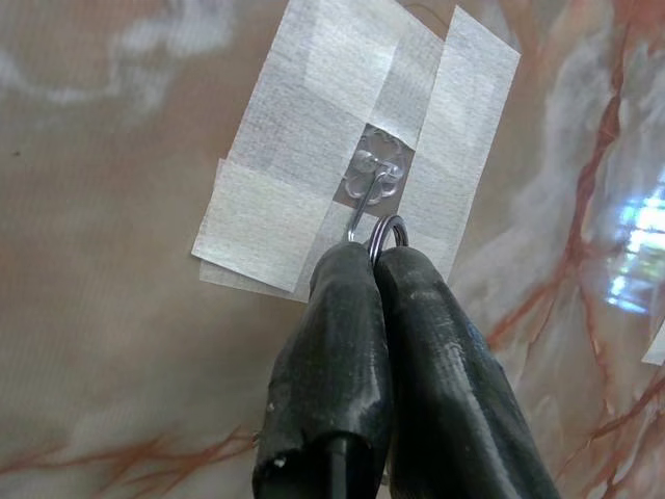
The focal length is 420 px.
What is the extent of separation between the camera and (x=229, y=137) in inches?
4.06

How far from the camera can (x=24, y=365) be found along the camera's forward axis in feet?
0.311

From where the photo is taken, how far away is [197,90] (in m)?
0.096

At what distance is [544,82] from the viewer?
0.147 m

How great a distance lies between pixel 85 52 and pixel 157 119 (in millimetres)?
18

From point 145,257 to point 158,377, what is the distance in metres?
0.034

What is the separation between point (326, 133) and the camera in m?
0.114

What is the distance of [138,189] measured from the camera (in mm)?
96

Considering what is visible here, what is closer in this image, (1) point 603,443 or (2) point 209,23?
(2) point 209,23

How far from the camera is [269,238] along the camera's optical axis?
0.114 meters

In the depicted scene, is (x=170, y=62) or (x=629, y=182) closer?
(x=170, y=62)

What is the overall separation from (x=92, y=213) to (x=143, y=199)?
0.036 feet

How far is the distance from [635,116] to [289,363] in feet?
0.641

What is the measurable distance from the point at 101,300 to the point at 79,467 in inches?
1.85

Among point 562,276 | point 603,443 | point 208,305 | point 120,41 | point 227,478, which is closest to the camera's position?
point 120,41

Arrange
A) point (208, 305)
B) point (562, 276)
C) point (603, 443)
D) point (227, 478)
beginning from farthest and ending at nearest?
1. point (603, 443)
2. point (562, 276)
3. point (227, 478)
4. point (208, 305)

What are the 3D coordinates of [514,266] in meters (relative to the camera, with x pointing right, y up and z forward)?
(0.076, -0.010, 0.170)

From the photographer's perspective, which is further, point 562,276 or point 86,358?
point 562,276

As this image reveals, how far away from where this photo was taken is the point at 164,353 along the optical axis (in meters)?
0.110

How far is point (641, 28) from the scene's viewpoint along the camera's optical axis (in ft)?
0.545

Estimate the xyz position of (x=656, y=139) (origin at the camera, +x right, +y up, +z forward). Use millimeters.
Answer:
(152, 47, 193)

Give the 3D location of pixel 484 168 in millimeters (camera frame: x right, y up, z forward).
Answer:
(54, 25, 145)
